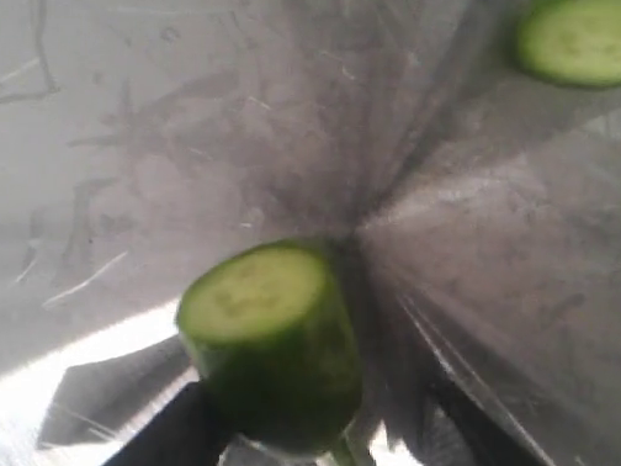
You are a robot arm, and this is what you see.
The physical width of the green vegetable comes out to 0.026 m.
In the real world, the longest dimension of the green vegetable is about 0.037 m.
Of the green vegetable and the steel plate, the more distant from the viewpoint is the steel plate.
